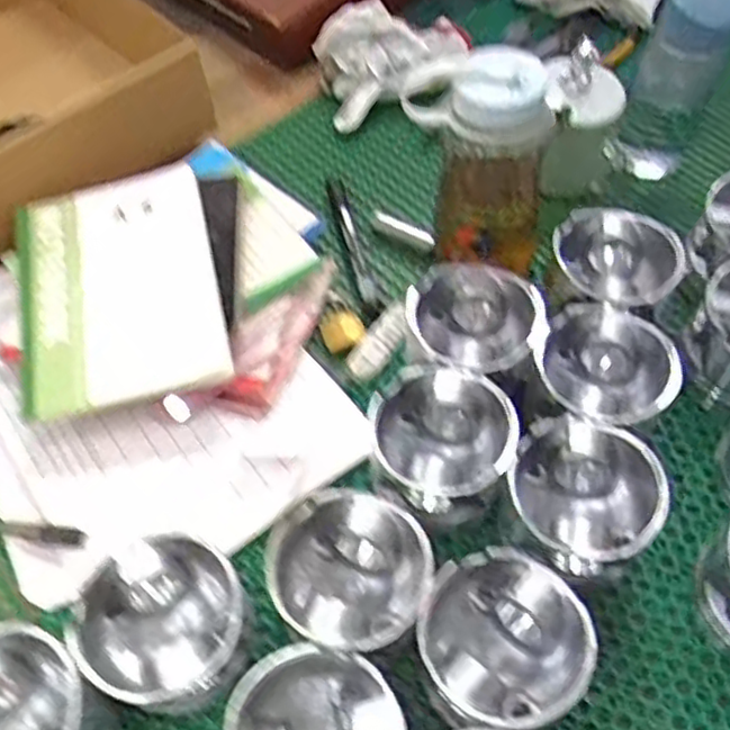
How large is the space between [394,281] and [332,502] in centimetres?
23.7

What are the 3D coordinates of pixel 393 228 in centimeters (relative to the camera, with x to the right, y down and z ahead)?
(2.3, -11.3, 64.0)

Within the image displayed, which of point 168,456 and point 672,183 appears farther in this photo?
point 672,183

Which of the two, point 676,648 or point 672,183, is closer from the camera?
point 676,648

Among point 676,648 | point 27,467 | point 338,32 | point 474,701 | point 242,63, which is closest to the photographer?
point 474,701

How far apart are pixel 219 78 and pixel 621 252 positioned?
440 millimetres

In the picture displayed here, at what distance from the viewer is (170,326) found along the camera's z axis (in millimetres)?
536

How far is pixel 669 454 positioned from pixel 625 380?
6.4 centimetres

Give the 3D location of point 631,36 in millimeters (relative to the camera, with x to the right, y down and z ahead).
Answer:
(265, -327, 769)

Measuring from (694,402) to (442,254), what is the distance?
21.1cm

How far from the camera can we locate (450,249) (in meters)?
0.581

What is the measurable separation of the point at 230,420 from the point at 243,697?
205 mm

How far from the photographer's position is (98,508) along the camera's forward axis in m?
0.509

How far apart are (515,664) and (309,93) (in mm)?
545

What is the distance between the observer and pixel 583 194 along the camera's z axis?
660mm

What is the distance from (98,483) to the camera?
0.524m

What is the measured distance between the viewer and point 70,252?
0.577 meters

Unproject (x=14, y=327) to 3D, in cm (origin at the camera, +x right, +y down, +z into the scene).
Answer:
(-25.2, -2.7, 55.6)

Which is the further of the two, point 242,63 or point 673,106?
point 242,63

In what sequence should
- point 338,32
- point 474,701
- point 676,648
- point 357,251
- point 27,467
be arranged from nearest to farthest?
point 474,701, point 676,648, point 27,467, point 357,251, point 338,32

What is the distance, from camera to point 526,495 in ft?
1.542

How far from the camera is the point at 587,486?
478 millimetres

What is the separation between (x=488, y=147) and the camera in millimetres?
500
